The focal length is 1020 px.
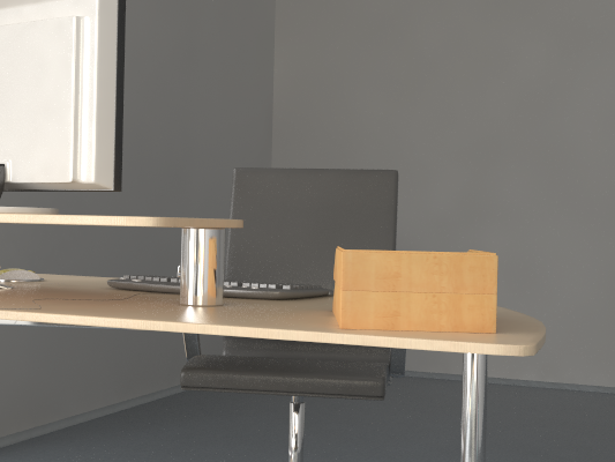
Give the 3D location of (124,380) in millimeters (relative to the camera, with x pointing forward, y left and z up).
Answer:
(4778, 865, -704)

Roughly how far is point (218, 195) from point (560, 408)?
212 centimetres

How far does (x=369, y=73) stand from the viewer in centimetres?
621

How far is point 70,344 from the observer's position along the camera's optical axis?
435cm

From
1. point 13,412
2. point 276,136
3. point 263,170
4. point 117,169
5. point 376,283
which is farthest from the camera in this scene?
point 276,136

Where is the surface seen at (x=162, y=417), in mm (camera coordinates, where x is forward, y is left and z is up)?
(4569, 654, -838)

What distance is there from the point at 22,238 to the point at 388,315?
2799 millimetres

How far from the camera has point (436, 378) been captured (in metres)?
6.03

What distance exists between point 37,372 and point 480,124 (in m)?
3.04

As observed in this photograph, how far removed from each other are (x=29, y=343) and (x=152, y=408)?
90 cm

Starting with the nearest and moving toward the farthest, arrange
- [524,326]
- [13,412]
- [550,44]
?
[524,326] < [13,412] < [550,44]

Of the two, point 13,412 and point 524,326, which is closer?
point 524,326

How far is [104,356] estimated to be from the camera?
461cm

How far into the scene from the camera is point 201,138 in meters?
5.48

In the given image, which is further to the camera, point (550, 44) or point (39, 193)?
point (550, 44)

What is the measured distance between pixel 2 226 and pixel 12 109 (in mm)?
2140

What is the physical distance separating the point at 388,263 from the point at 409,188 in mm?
4654

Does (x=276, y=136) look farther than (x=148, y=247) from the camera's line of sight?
Yes

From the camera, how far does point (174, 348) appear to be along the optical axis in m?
5.25

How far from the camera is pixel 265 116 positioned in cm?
632

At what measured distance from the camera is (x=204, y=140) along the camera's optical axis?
552 centimetres

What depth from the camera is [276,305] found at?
6.20 ft

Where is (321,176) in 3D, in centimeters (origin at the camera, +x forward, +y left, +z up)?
(298, -4, 16)
